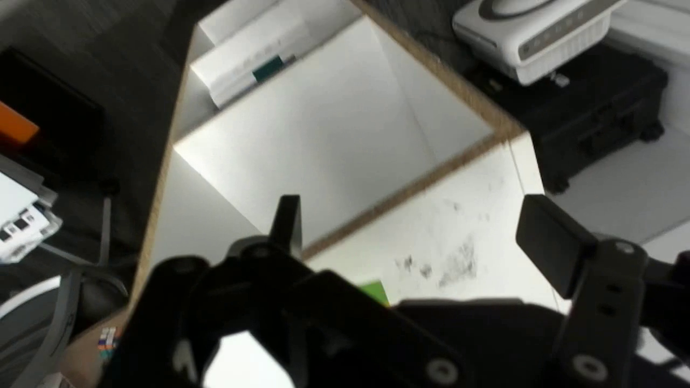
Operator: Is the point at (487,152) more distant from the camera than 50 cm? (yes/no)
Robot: No.
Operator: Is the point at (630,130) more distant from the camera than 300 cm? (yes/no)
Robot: No.
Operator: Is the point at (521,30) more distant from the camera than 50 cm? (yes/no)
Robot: Yes.
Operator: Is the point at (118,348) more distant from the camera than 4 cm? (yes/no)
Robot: Yes.
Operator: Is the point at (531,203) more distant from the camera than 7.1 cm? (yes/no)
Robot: Yes.
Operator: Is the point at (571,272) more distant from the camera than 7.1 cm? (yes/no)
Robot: Yes.
